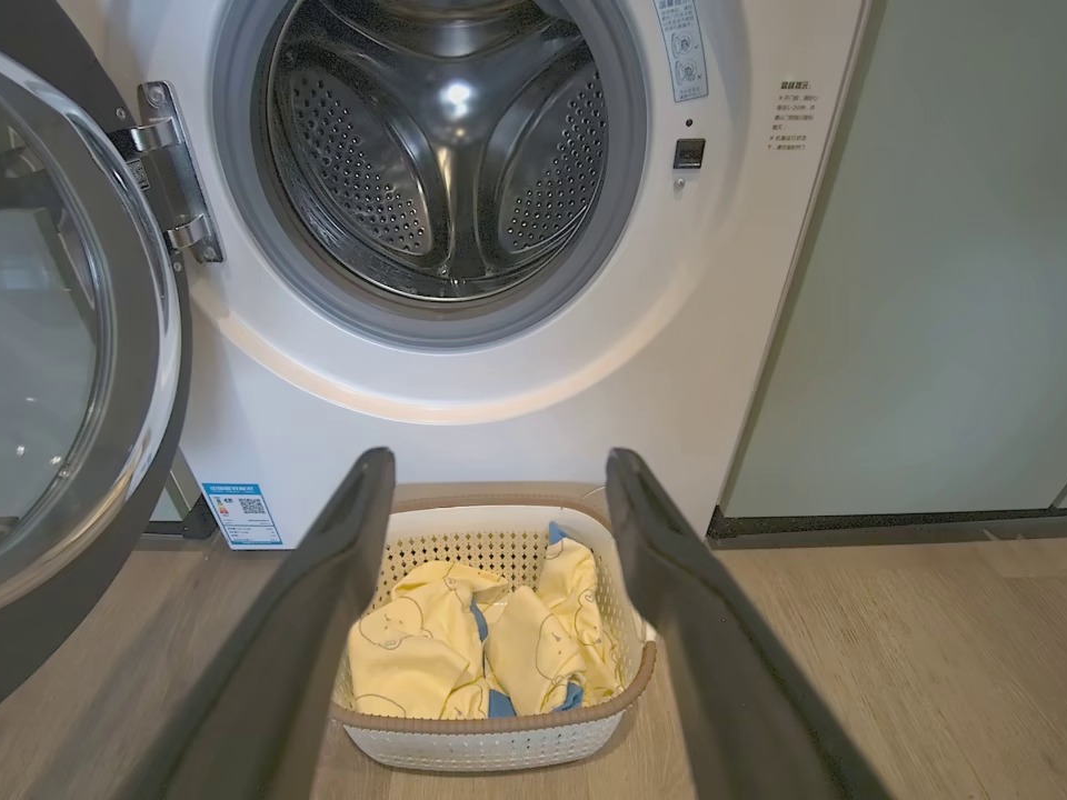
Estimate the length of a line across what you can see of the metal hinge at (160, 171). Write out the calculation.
True span ~ 11.5 cm
Endpoints: (137, 97), (185, 249)
Span in the image = sqrt((185 - 137)**2 + (249 - 97)**2) = 159 px
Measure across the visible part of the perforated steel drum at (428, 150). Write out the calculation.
True span ~ 26.7 cm
Endpoints: (269, 150), (607, 150)
Span in the image = 607 - 269 = 338 px
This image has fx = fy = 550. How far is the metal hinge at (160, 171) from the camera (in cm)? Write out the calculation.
Depth = focal length * true span / span in the image = 550 * 11.5 / 159 = 39.8 cm
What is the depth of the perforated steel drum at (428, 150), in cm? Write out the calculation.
Depth = focal length * true span / span in the image = 550 * 26.7 / 338 = 43.4 cm
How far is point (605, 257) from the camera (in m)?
0.472
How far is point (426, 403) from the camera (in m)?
0.568
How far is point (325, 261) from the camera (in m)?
0.484
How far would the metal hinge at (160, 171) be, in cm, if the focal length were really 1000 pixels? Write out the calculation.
Depth = focal length * true span / span in the image = 1000 * 11.5 / 159 = 72.3 cm
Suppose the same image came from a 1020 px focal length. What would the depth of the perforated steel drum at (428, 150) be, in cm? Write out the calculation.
Depth = focal length * true span / span in the image = 1020 * 26.7 / 338 = 80.6 cm
